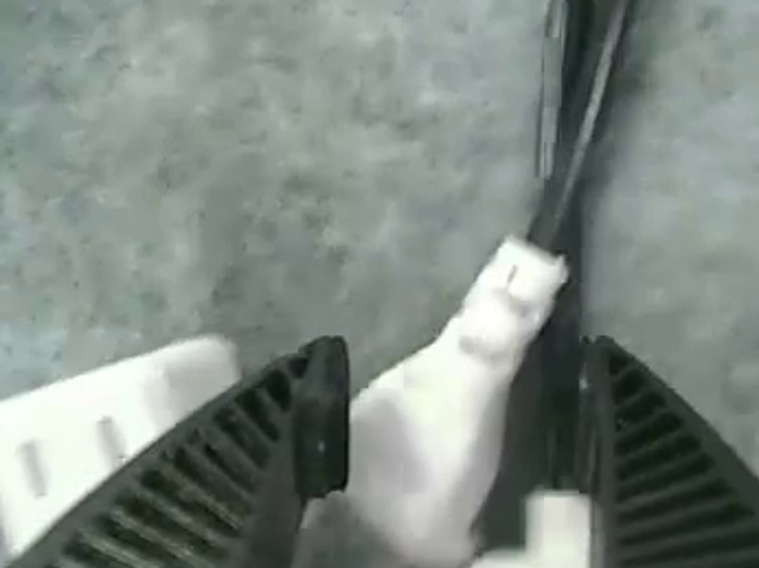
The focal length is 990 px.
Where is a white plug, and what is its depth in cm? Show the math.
Position in the image: (431, 419)
Opposite edges: (390, 547), (481, 272)
Apparent span = √((481 - 390)² + (547 - 272)²) = 290 px
Actual span ≈ 3.6 cm
Distance = focal length × actual span / apparent span = 990 × 3.6 / 290 = 12.3 cm
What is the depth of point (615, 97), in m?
0.13
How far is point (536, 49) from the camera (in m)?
0.13
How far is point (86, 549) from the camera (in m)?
0.09
